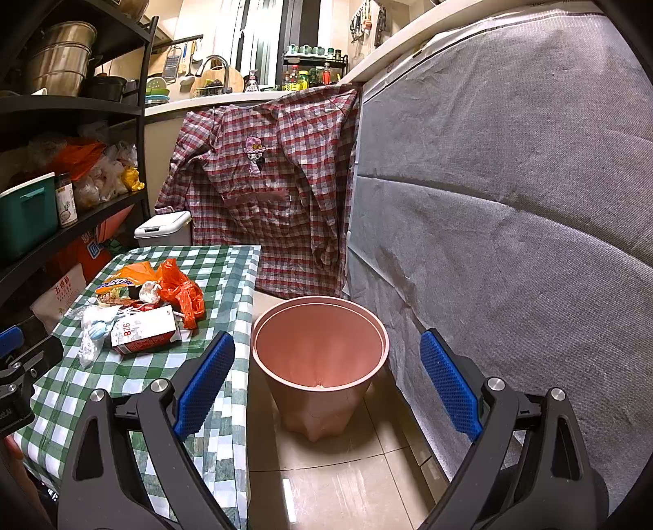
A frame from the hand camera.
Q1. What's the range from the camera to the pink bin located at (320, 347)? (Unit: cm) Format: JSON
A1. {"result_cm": 57.9}

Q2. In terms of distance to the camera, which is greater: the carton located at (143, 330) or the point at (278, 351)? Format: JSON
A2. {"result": "point at (278, 351)"}

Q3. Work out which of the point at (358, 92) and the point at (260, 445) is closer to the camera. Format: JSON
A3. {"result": "point at (260, 445)"}

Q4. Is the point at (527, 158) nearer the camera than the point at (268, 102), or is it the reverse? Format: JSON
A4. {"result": "point at (527, 158)"}

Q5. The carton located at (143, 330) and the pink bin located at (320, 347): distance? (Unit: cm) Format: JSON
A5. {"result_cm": 39.8}

